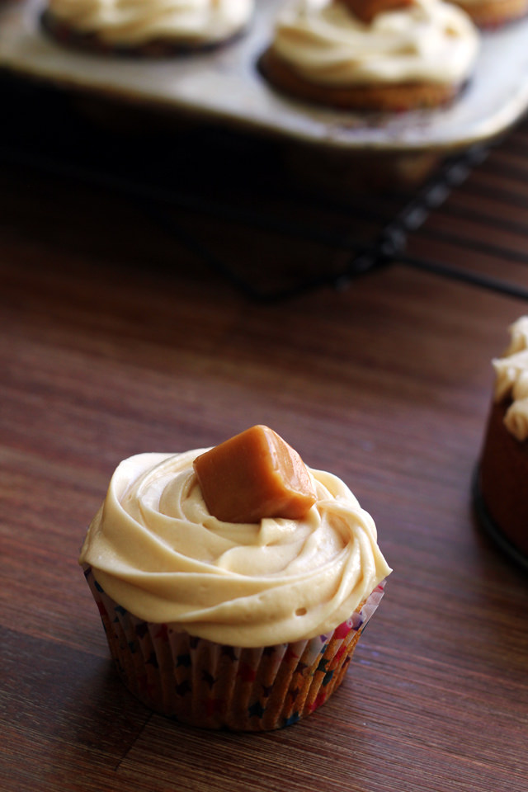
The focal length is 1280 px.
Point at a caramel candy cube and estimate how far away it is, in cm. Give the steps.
Position in the image: (254, 478)
Opposite edges: (195, 469), (312, 486)
Apparent size = sqrt((312 - 195)**2 + (486 - 469)**2) = 118 px
True size ~ 2.7 cm
Depth = focal length * true size / apparent size = 1280 * 2.7 / 118 = 29.3 cm
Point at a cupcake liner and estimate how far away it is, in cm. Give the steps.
Position in the image: (228, 668)
Opposite edges: (115, 661), (342, 678)
Apparent size = sqrt((342 - 115)**2 + (678 - 661)**2) = 228 px
True size ~ 5.3 cm
Depth = focal length * true size / apparent size = 1280 * 5.3 / 228 = 29.8 cm
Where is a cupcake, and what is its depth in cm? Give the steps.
Position in the image: (233, 582)
Opposite edges: (131, 458), (327, 698)
Apparent size = sqrt((327 - 131)**2 + (698 - 458)**2) = 310 px
True size ~ 7.1 cm
Depth = focal length * true size / apparent size = 1280 * 7.1 / 310 = 29.3 cm
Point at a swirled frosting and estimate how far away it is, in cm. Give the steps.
Position in the image: (230, 558)
Opposite edges: (87, 535), (379, 582)
Apparent size = sqrt((379 - 87)**2 + (582 - 535)**2) = 296 px
True size ~ 6.7 cm
Depth = focal length * true size / apparent size = 1280 * 6.7 / 296 = 29.0 cm
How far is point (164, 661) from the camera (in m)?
0.296
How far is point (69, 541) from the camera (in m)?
0.358
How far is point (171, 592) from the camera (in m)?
0.285
